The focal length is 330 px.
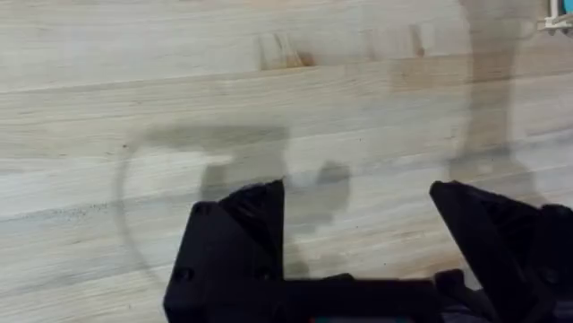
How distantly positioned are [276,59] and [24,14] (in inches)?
11.36

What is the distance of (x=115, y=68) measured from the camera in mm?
387

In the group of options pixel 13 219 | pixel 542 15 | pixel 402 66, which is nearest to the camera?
pixel 13 219

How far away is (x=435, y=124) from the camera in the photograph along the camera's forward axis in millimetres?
475

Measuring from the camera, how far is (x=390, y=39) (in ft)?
1.492

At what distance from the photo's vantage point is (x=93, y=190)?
389 mm

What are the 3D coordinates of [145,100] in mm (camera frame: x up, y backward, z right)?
(77, -395, -168)

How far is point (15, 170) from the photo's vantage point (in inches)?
14.63

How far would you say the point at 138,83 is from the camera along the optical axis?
39.3 cm

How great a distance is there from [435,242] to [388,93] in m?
0.230

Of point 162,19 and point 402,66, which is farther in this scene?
point 402,66

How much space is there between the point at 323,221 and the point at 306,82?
18.8cm

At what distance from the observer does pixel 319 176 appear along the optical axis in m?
0.443

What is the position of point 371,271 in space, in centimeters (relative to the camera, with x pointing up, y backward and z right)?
(-15.2, -46.6, 12.5)

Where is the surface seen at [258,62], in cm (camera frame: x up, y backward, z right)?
(13.2, -42.0, -3.3)

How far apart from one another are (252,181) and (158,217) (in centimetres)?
12.4

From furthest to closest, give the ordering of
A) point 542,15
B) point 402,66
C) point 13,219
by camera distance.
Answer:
point 542,15
point 402,66
point 13,219

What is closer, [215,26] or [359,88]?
[215,26]

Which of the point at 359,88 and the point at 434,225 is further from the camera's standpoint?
the point at 434,225

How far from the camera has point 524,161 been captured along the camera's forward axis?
0.508 meters

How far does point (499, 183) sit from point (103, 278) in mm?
570

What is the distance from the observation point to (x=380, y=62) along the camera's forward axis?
1.488 ft
